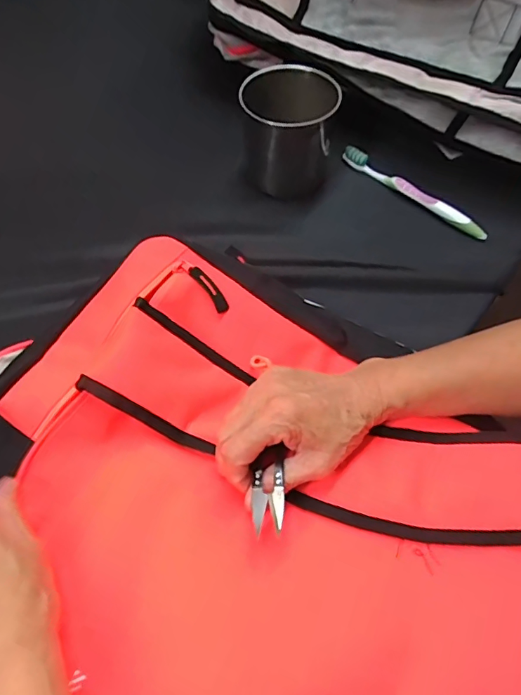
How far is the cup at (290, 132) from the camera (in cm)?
51.8
